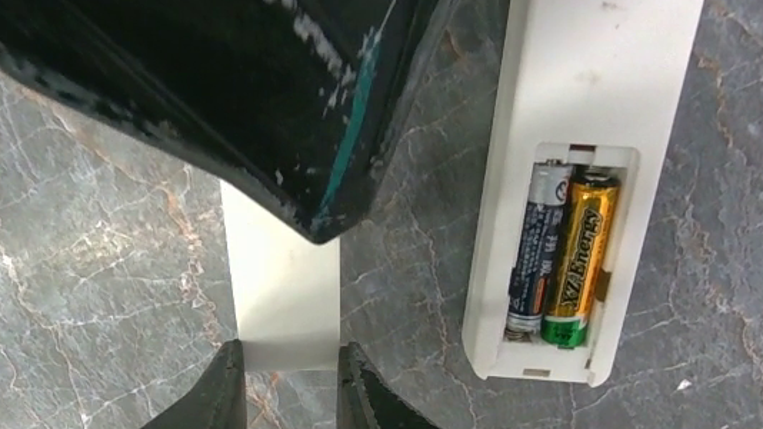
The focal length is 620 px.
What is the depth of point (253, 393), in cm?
19.0
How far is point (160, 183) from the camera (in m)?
0.168
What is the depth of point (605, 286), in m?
0.149
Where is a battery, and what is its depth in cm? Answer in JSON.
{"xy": [592, 188], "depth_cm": 14.0}
